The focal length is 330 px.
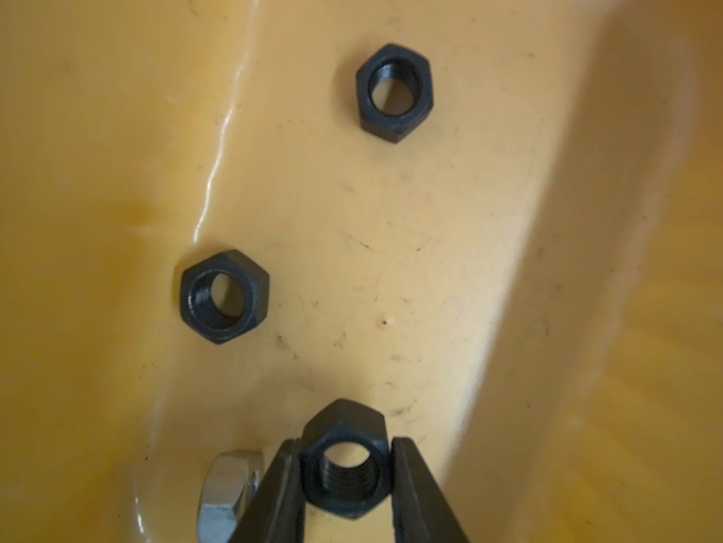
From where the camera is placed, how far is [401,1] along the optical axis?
0.098m

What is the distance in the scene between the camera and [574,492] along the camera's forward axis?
4.60 inches

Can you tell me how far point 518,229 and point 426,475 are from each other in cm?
7.2

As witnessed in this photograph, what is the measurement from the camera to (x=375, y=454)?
84 millimetres

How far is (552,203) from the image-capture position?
0.109 metres

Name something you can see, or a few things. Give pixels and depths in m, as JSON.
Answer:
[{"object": "black nut", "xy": [345, 480], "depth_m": 0.091}]

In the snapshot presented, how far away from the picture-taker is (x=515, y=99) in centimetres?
10.4

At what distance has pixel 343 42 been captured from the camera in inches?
3.87

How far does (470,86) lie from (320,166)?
5.0 cm

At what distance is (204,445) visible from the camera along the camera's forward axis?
4.39 inches

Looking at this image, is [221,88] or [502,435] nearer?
[221,88]

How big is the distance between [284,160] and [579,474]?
0.438 feet

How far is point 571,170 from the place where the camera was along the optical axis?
10.8 cm

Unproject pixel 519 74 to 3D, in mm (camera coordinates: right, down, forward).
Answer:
(47, -56, 103)

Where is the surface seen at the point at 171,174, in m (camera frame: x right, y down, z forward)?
(-0.056, -0.026, 0.092)

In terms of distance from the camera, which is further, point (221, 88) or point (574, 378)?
point (574, 378)
